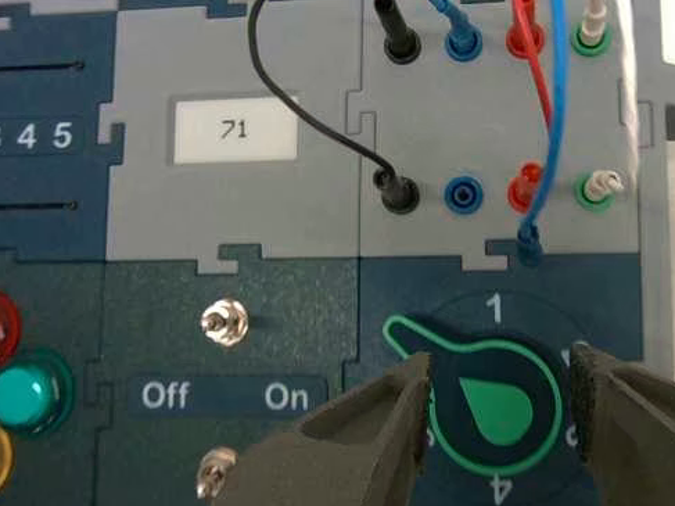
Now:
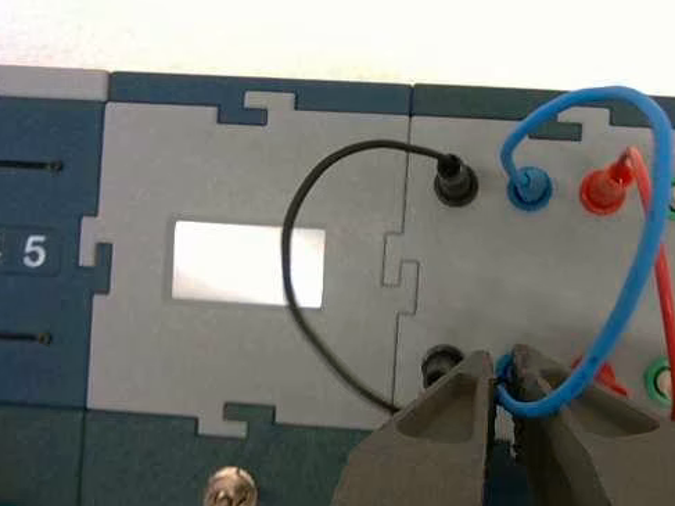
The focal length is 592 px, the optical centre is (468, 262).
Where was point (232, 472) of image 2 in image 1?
[226, 303]
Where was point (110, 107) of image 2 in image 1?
[120, 15]
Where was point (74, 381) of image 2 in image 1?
[95, 239]
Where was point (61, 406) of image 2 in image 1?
[85, 261]
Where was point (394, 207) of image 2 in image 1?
[353, 70]
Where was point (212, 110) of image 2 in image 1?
[202, 8]
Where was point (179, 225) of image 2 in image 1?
[179, 104]
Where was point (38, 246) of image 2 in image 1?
[65, 130]
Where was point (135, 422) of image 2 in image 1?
[145, 268]
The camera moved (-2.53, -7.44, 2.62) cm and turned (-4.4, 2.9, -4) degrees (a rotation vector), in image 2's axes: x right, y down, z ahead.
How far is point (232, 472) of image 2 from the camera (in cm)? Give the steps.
In image 1: (226, 303)
Lens distortion: small
Corrected for the turn = (226, 303) rotated by (4.4, -2.9, 4) degrees = (190, 240)
Parallax in y = 240 − 472 = -232 px
Pixels from centre = 240 − 262 = -22 px
Depth = (focal length × move down − pixels from centre × move ahead) ÷ parallax = (592 × (-7.44) − (-22) × 2.62) ÷ (-232) = (-4404.48 − (-57.64)) ÷ (-232) = -4346.84 ÷ (-232) = 18.7 cm
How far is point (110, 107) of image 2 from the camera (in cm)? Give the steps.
In image 1: (120, 15)
Lens distortion: small
Corrected for the turn = (120, 15) rotated by (4.4, -2.9, 4) degrees = (85, -76)
Parallax in y = -76 − 107 = -183 px
Pixels from centre = -76 − 262 = -338 px
Depth = (focal length × move down − pixels from centre × move ahead) ÷ parallax = (592 × (-7.44) − (-338) × 2.62) ÷ (-183) = (-4404.48 − (-885.56)) ÷ (-183) = -3518.92 ÷ (-183) = 19.2 cm
